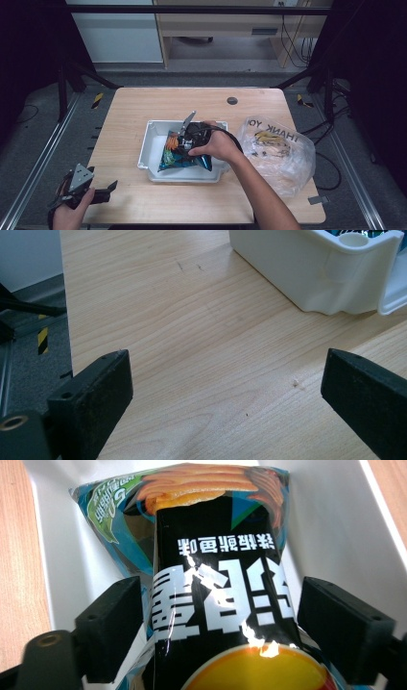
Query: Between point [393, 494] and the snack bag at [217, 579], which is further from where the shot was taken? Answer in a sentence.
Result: Between the snack bag at [217, 579] and point [393, 494], the one lying at greater depth is point [393, 494].
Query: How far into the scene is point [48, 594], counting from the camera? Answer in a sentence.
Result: Point [48, 594] sits 0.137 metres from the camera.
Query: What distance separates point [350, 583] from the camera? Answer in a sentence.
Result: The photo places point [350, 583] at a depth of 0.149 metres.
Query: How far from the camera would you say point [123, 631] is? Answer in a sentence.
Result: The depth of point [123, 631] is 0.077 metres.
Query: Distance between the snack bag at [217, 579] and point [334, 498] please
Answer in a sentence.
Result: A straight line from the snack bag at [217, 579] to point [334, 498] would be 0.127 metres long.
